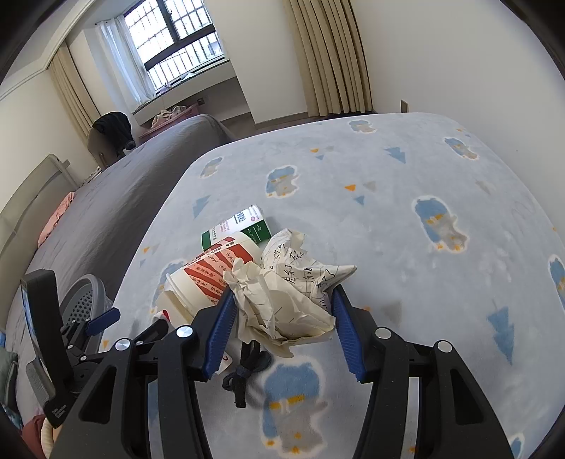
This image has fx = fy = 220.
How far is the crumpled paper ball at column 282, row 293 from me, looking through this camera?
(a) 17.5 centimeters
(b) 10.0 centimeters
(b)
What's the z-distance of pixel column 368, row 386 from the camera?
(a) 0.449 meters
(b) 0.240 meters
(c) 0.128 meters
(c)
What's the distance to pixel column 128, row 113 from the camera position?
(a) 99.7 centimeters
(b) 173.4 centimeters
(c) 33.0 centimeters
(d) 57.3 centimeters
(b)
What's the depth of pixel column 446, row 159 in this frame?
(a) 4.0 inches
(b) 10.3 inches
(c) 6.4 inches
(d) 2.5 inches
(b)
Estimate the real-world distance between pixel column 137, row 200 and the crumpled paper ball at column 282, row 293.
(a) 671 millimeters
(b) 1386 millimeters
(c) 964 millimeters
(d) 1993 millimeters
(a)
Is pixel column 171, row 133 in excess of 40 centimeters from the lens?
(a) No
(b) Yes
(b)
